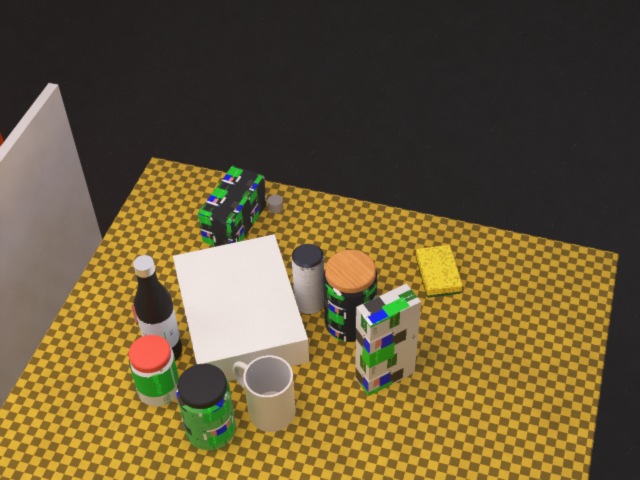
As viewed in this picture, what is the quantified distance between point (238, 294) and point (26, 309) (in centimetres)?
56.9

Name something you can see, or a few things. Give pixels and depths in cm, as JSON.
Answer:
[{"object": "bottle", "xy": [155, 305], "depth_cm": 150.3}, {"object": "box", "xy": [232, 207], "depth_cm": 173.8}]

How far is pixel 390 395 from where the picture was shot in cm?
156.6

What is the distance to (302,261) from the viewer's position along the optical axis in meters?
1.582

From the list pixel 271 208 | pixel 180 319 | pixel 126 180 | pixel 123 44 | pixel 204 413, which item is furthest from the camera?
pixel 123 44

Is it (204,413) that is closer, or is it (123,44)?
(204,413)

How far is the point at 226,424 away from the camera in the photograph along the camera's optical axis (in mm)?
1471

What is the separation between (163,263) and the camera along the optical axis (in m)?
1.761

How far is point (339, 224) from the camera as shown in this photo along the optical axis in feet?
5.958

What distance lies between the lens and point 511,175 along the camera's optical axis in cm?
296.8

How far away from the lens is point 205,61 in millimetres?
3367

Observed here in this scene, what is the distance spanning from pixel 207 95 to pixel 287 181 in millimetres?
497

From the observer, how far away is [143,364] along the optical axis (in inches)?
58.37

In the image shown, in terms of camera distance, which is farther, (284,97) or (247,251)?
(284,97)

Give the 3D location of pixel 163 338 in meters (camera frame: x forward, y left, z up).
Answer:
(1.515, 0.246, -0.155)

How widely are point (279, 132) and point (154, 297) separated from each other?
1684 mm

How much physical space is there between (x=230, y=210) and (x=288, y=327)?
0.274 m

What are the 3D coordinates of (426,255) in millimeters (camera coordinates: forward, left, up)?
(1730, -191, -28)
